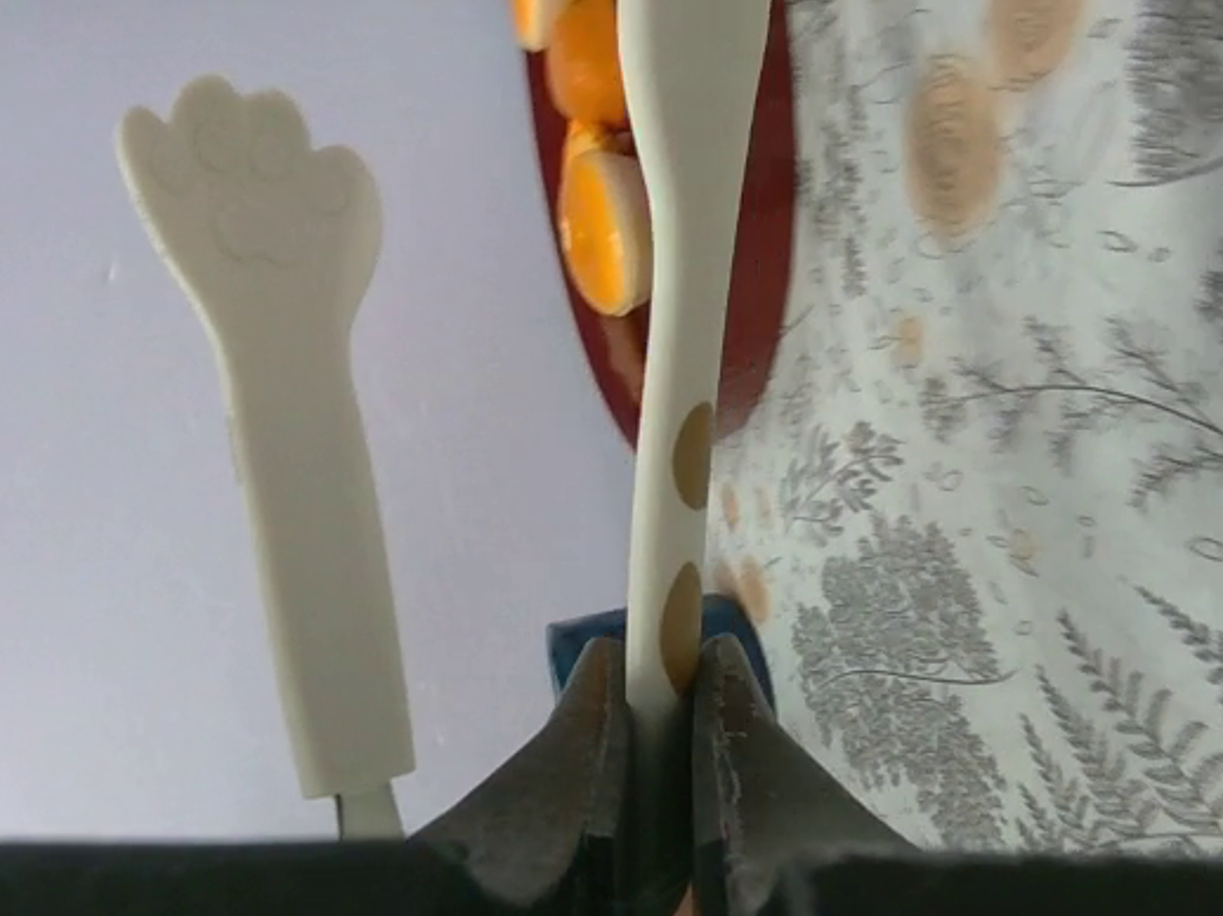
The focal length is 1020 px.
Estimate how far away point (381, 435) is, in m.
0.612
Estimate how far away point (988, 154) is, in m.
0.222
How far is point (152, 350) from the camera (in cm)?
58.6
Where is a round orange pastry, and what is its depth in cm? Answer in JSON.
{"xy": [600, 192], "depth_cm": 41.9}
